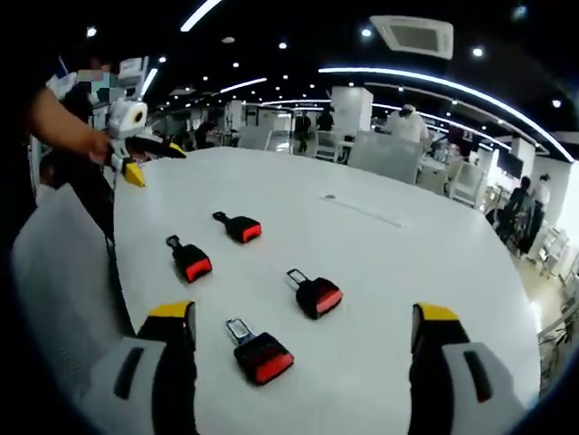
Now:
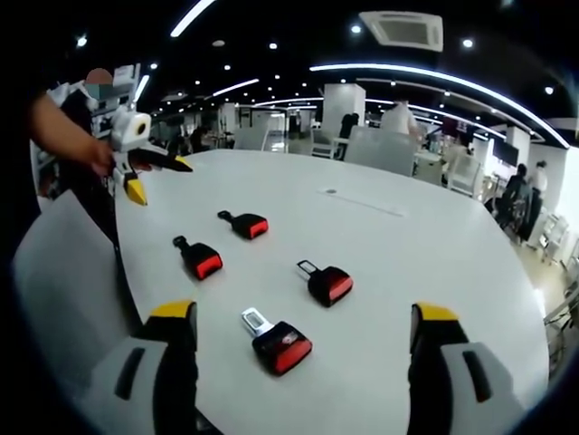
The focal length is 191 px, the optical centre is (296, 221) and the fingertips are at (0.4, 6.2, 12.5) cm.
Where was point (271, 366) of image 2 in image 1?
[252, 376]
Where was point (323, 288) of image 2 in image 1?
[311, 300]
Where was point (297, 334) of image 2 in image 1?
[279, 347]
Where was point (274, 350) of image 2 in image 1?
[255, 361]
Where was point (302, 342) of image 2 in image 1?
[284, 355]
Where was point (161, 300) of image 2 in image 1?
[154, 301]
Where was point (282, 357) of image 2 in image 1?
[263, 368]
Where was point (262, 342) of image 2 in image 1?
[244, 352]
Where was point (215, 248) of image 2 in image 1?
[205, 251]
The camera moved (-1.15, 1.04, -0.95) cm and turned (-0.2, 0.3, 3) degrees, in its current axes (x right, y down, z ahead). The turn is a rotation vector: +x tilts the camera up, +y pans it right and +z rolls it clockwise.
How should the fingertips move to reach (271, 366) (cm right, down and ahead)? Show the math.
Same point in image 1: (252, 376)
Lens distortion: too large to triangulate
Depth ≈ 14.3 cm
Right of the camera ≈ -2.4 cm
Down from the camera ≈ 14.0 cm
From the fingertips = (right, down, depth) - fingertips = (-2.4, 14.0, 14.3) - (0.4, 6.2, 12.5) = (-2.8, 7.8, 1.8) cm
Between the fingers? no
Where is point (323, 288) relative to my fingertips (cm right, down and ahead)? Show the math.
Same point in image 1: (311, 300)
Lens distortion: too large to triangulate
Depth ≈ 22.8 cm
Right of the camera ≈ 3.4 cm
Down from the camera ≈ 8.5 cm
From the fingertips = (right, down, depth) - fingertips = (3.4, 8.5, 22.8) - (0.4, 6.2, 12.5) = (3.0, 2.3, 10.3) cm
Between the fingers? no
